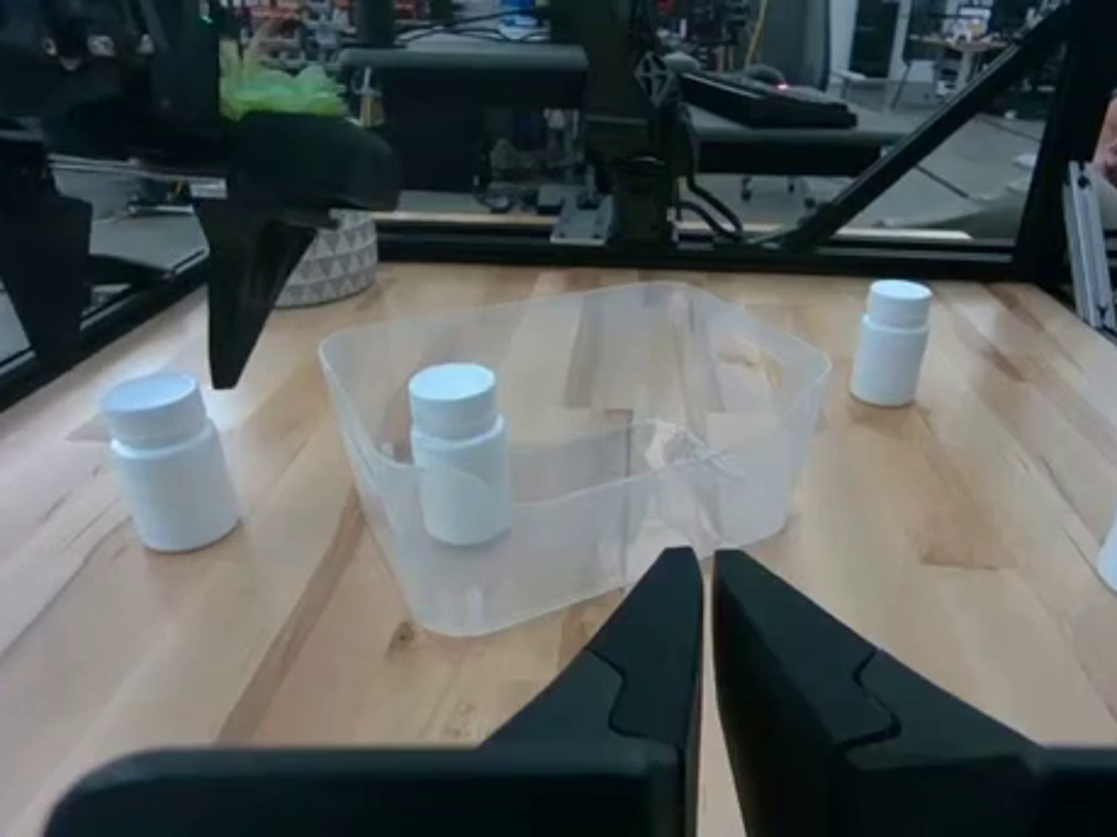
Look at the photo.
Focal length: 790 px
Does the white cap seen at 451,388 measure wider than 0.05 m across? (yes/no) no
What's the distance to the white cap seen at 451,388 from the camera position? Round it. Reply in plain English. Roughly 0.32 m.
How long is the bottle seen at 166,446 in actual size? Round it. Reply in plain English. Around 0.08 m long.
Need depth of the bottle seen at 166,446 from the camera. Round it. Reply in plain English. Depth: 0.33 m.
